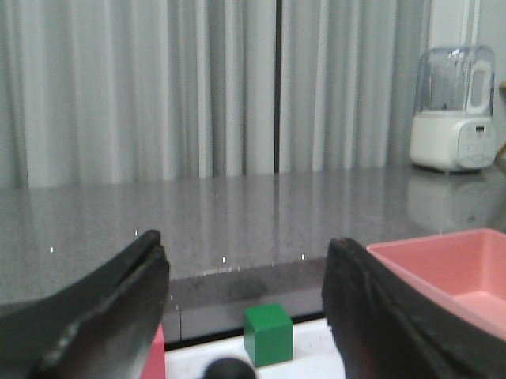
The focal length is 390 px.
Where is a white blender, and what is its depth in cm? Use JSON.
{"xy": [454, 132], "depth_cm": 113.2}
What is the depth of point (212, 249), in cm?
57.2
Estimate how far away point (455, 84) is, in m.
1.210
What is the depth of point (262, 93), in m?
1.169
